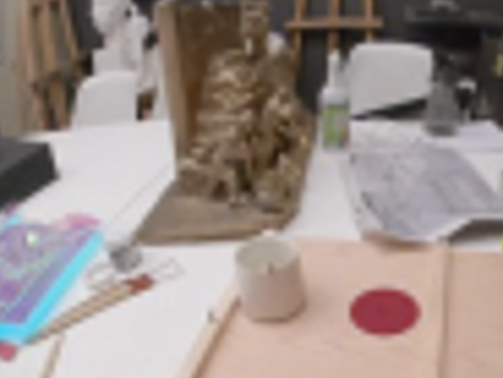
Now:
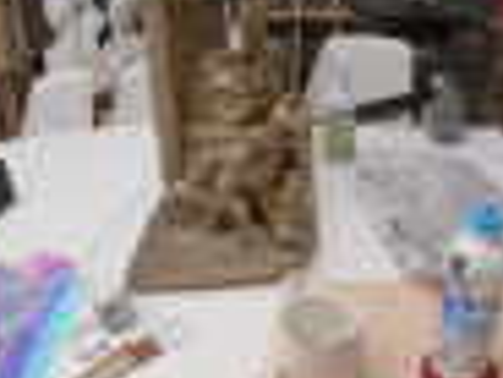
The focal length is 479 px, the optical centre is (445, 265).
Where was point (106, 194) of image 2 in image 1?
[135, 173]
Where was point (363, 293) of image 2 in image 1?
[324, 248]
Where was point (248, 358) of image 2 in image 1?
[218, 291]
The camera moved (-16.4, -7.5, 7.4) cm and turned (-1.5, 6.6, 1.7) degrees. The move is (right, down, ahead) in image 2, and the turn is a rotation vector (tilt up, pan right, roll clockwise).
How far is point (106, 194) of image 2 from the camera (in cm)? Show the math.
In image 1: (135, 173)
Lens distortion: too large to triangulate
Estimated depth ≈ 75.6 cm
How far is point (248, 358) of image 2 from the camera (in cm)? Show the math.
In image 1: (218, 291)
Lens distortion: too large to triangulate
Estimated depth ≈ 50.6 cm
